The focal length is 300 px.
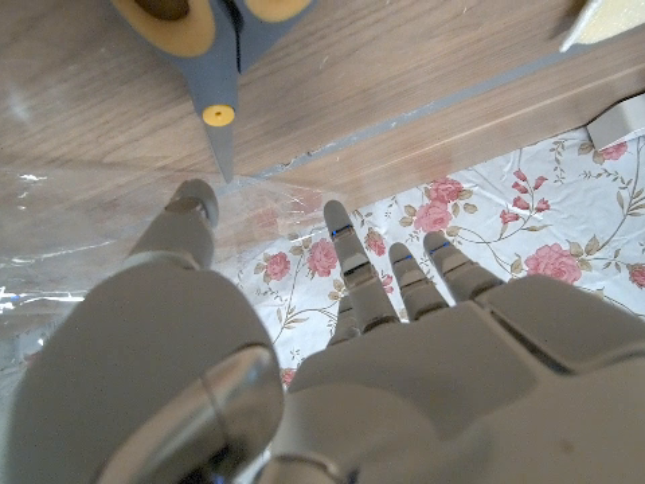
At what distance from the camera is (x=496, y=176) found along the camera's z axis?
1.628 feet

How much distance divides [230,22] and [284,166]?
0.531 feet

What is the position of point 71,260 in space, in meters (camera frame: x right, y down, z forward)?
(-0.197, 0.014, 0.246)

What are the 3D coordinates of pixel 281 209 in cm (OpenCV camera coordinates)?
(-5.4, -4.0, 40.3)

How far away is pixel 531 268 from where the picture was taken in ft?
1.543

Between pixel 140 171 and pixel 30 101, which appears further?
pixel 140 171

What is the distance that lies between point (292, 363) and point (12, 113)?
502 mm

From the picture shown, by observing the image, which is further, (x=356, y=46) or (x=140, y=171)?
(x=140, y=171)

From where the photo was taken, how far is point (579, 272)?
45.3 cm

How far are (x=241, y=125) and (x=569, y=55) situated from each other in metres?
0.278

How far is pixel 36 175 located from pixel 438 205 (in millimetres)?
498

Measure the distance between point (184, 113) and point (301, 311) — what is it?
426 millimetres

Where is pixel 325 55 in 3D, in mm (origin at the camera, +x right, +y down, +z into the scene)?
(2, -96, 171)

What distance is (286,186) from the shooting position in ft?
1.090

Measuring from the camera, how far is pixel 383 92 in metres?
0.220

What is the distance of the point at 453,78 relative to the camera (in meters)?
0.230

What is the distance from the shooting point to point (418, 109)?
260 millimetres

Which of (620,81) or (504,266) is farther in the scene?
(504,266)

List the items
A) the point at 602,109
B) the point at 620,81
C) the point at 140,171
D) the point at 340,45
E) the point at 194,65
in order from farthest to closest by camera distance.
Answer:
the point at 602,109 > the point at 620,81 > the point at 140,171 > the point at 340,45 > the point at 194,65

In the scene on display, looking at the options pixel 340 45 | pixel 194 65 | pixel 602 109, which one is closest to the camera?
pixel 194 65

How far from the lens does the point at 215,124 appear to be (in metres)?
0.173

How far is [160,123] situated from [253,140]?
0.064m

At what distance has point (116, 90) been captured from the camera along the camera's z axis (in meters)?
0.153
